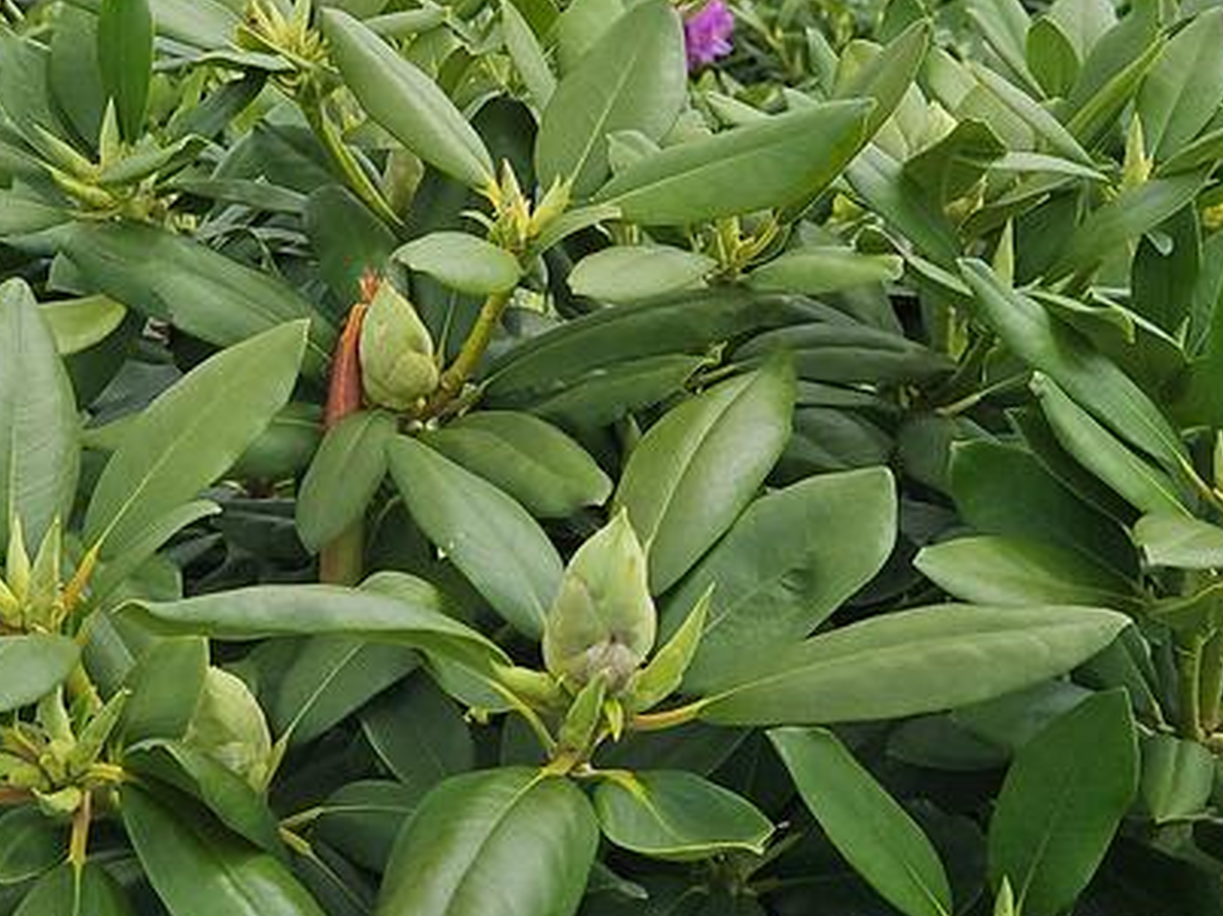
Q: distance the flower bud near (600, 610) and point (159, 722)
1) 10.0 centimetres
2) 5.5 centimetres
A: 1
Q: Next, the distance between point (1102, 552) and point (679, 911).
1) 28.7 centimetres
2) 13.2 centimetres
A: 2
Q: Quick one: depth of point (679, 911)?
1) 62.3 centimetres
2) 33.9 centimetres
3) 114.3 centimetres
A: 1
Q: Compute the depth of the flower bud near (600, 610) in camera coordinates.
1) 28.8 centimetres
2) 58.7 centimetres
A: 2
